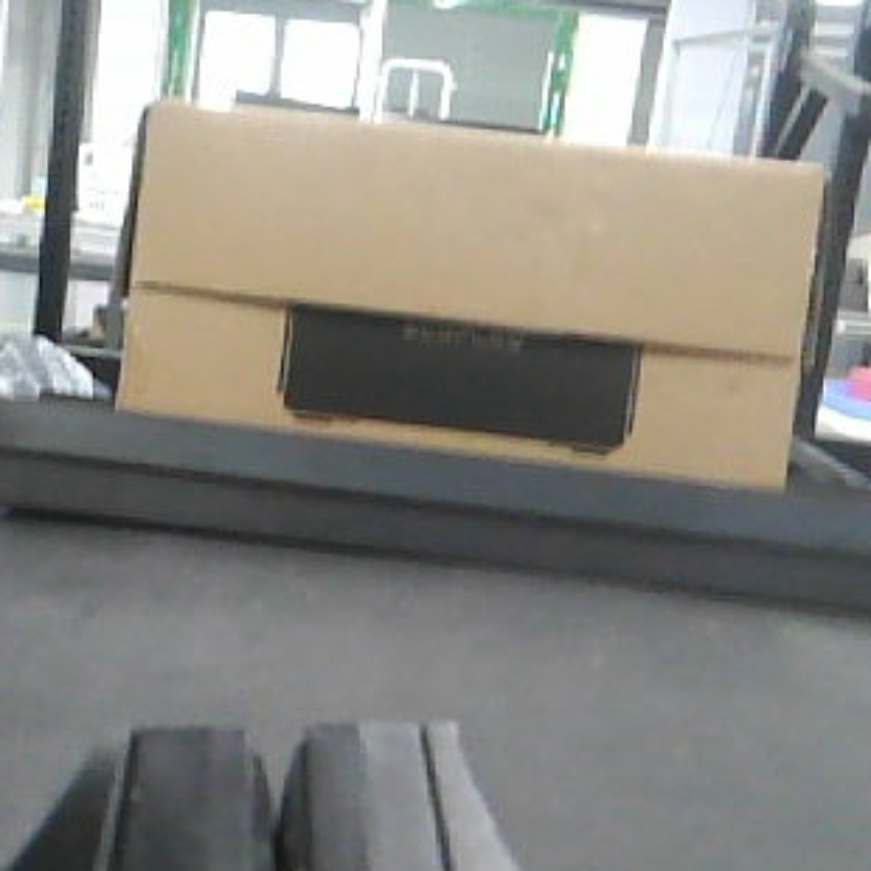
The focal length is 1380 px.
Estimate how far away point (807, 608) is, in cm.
97.0
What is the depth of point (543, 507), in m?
0.997
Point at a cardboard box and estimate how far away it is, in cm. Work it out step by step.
Position in the image: (417, 285)
Endpoints: (132, 254), (803, 328)
Span in the image = √((803 − 132)² + (328 − 254)²) = 675 px
Physical span ≈ 47.5 cm
Distance = focal length × physical span / span in the image = 1380 × 47.5 / 675 = 97.1 cm
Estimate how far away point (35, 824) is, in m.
0.530
